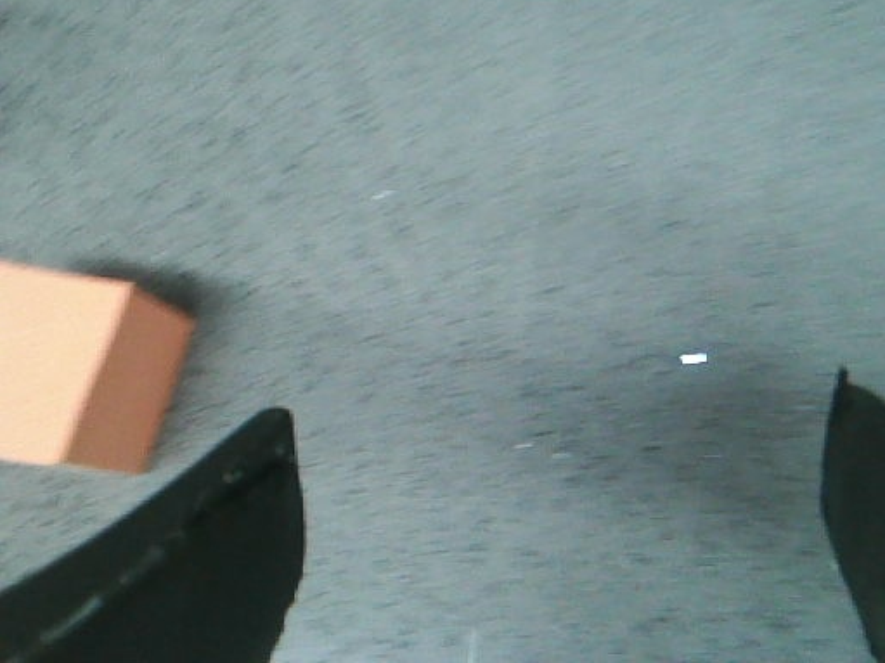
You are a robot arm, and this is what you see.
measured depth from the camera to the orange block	28 centimeters
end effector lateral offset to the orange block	left 15 centimeters
